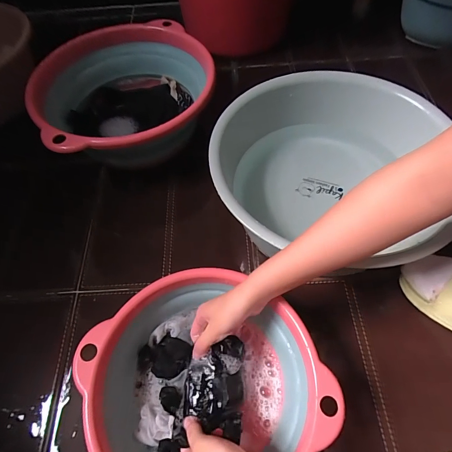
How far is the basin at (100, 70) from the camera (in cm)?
65.3
